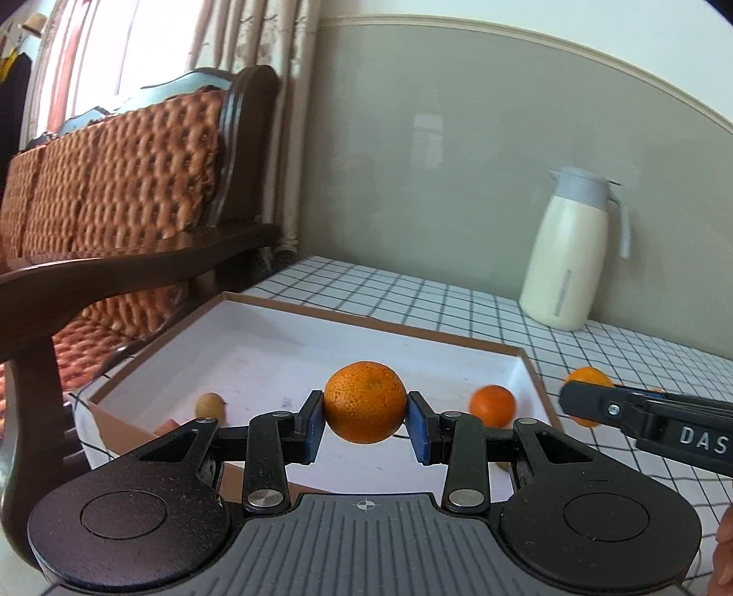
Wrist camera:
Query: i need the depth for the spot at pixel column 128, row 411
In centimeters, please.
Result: approx. 20.7 cm
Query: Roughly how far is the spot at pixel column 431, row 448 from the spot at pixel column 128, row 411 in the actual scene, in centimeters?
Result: approx. 23.1 cm
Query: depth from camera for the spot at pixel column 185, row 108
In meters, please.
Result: approx. 0.523 m
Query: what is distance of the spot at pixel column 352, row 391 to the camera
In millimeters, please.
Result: approx. 133 mm
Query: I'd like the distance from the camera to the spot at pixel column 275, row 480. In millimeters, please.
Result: approx. 67 mm
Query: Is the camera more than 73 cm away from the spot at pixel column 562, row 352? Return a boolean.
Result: false
